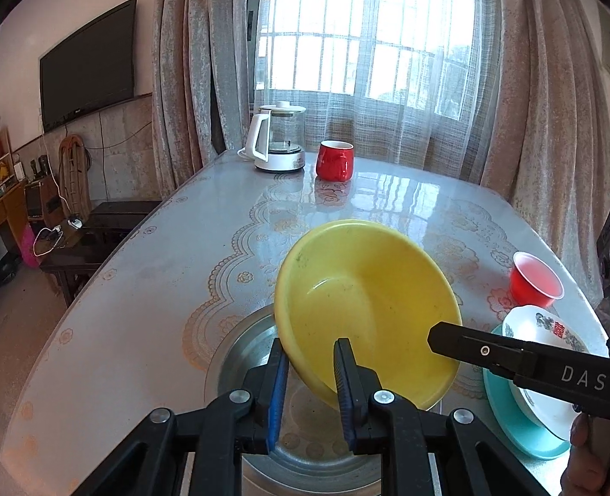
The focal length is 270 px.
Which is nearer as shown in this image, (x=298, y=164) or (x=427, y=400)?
(x=427, y=400)

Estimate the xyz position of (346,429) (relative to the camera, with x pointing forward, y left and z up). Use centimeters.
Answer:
(6.7, -1.3, -5.6)

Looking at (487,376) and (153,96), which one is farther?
(153,96)

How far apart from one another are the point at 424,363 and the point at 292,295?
9.2 cm

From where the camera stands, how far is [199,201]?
508 mm

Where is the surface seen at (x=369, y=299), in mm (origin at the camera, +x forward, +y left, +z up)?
(171, -43, -34)

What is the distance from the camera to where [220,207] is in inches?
19.30

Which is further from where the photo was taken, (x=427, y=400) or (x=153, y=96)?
(x=153, y=96)

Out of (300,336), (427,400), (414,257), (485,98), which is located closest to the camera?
(427,400)

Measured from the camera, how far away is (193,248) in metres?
0.379

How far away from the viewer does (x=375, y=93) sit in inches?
39.30

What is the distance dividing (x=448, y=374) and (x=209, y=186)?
1.917 feet

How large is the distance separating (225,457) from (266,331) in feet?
0.564

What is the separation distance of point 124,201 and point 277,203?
4.525 feet

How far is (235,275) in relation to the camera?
0.335 m

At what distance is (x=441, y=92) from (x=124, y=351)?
1.270 m

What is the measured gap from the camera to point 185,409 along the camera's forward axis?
0.185 meters

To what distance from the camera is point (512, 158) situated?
788mm

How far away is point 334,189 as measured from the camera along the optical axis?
58.2 centimetres

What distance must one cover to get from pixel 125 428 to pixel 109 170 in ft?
5.325

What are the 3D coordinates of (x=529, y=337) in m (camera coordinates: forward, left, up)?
(0.230, -0.286, -0.104)

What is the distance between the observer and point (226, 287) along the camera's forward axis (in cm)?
31.7

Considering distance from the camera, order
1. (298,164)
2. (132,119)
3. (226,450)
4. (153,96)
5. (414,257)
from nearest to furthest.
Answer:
(226,450) → (414,257) → (298,164) → (153,96) → (132,119)
